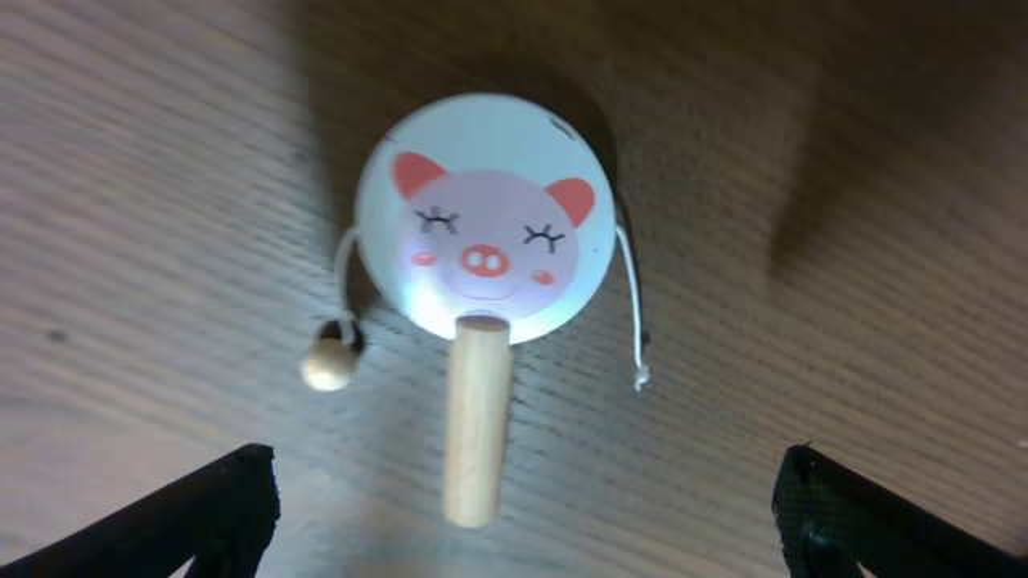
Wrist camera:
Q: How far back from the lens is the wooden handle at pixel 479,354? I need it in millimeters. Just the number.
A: 109
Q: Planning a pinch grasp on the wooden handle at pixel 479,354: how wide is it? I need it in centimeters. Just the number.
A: 1.3
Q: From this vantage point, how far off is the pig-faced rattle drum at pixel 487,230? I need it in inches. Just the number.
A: 3.9
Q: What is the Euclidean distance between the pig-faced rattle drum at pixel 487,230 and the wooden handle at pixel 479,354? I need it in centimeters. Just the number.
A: 2.7
